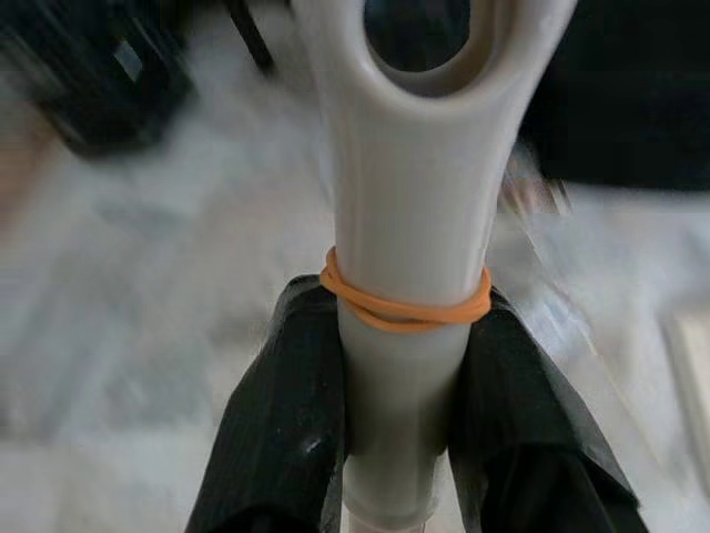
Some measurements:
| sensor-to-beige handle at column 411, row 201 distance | 55 mm |
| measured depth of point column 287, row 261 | 866 mm |
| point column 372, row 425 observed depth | 73 mm |
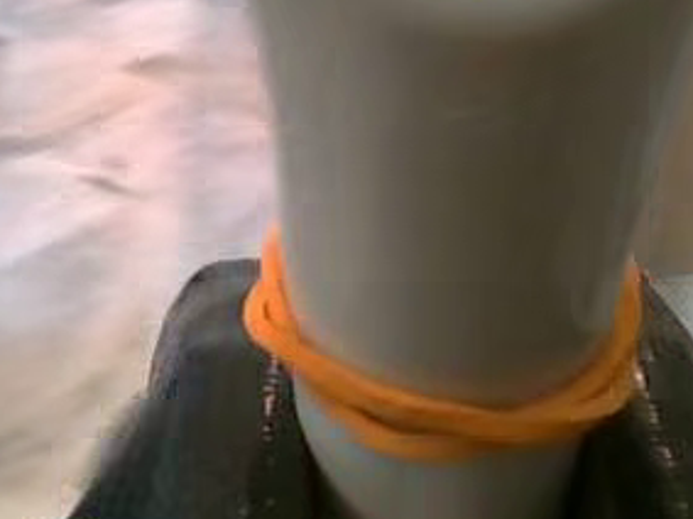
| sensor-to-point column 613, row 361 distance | 65 mm |
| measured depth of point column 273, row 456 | 66 mm |
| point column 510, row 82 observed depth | 60 mm |
